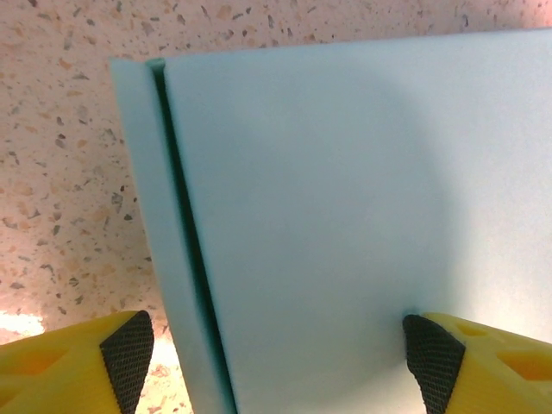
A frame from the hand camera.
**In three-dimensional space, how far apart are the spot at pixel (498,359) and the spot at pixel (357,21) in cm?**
10.9 centimetres.

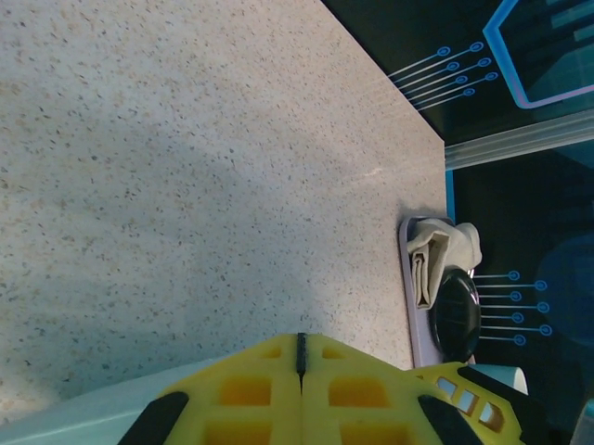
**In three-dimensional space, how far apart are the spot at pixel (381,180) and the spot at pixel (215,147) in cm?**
27.8 centimetres.

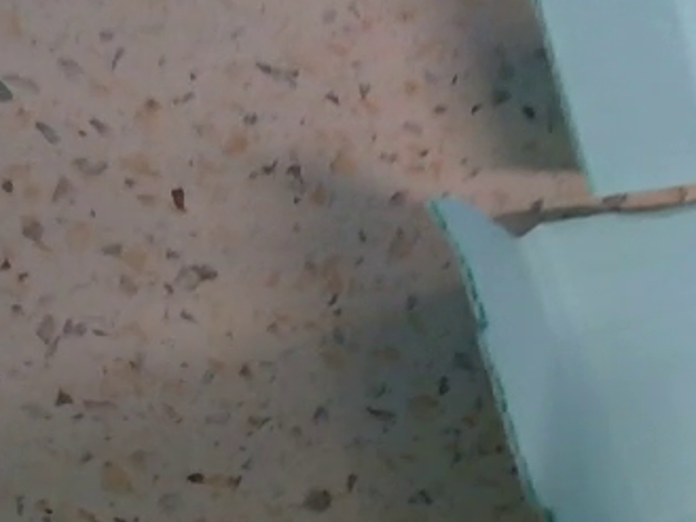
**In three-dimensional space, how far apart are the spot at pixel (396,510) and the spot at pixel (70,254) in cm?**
5.9 centimetres.

